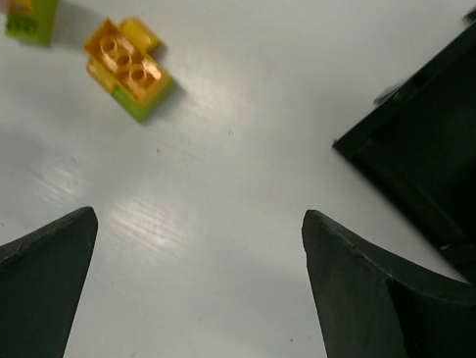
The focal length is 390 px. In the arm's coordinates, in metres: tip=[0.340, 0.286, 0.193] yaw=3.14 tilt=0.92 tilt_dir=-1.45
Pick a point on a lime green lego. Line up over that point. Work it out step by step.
Lime green lego: at (23, 26)
Where the gripper would land: (241, 199)
Gap right in the image ~ -0.176 m
Gap up in the image ~ 0.143 m
Image right, in the arm's axes = (cos(yaw), sin(yaw)) = (cos(3.14), sin(3.14)) = (-1.000, 0.002)
Image up, in the arm's axes = (-sin(yaw), cos(yaw)) = (-0.002, -1.000)
Move = gap right * image right + gap up * image up = -0.176 * (-1.000, 0.002) + 0.143 * (-0.002, -1.000) = (0.176, -0.143) m
New position = tip + move = (0.340, 0.286) + (0.176, -0.143) = (0.516, 0.143) m
Length of the move = sqrt(0.176**2 + (-0.143)**2) = 0.227 m
Lined up before moving (within 0.02 m)? 0.227 >= 0.02, so no
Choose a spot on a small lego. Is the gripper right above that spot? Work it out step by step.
Small lego: at (119, 64)
Where the gripper would land: (241, 199)
Gap right in the image ~ -0.087 m
Gap up in the image ~ 0.104 m
Image right, in the arm's axes = (cos(yaw), sin(yaw)) = (cos(3.14), sin(3.14)) = (-1.000, 0.002)
Image up, in the arm's axes = (-sin(yaw), cos(yaw)) = (-0.002, -1.000)
Move = gap right * image right + gap up * image up = -0.087 * (-1.000, 0.002) + 0.104 * (-0.002, -1.000) = (0.087, -0.104) m
New position = tip + move = (0.340, 0.286) + (0.087, -0.104) = (0.427, 0.182) m
Length of the move = sqrt(0.087**2 + (-0.104)**2) = 0.136 m
Lined up (within 0.02 m)? 0.136 >= 0.02, so no
